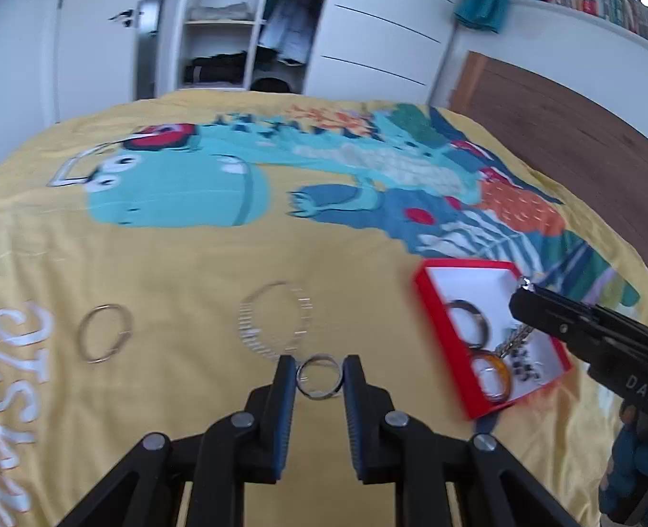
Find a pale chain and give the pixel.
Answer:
(274, 321)

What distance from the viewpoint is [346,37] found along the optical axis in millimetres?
1121

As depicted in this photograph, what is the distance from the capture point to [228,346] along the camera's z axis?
257 millimetres

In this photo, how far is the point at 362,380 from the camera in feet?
0.315

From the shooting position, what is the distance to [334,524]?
0.157m

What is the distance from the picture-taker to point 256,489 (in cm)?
16.8

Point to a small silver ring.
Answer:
(319, 376)

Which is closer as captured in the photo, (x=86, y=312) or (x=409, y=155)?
(x=86, y=312)

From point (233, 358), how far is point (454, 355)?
0.752 feet

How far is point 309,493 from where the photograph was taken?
174 millimetres

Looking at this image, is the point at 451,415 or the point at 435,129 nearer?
the point at 451,415

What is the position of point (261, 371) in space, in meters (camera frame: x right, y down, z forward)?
(-0.057, 0.096, 0.248)

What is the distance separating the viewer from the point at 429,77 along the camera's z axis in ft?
4.475

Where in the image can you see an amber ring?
[491, 376]

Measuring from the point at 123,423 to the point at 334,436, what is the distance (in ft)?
0.601

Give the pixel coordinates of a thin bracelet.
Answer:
(102,333)

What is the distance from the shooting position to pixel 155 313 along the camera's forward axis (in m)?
0.262

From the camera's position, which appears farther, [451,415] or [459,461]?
[451,415]

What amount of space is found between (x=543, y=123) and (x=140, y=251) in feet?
4.298

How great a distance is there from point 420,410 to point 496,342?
0.543ft

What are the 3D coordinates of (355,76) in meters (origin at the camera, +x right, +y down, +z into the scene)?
(0.164, -0.966, 1.287)
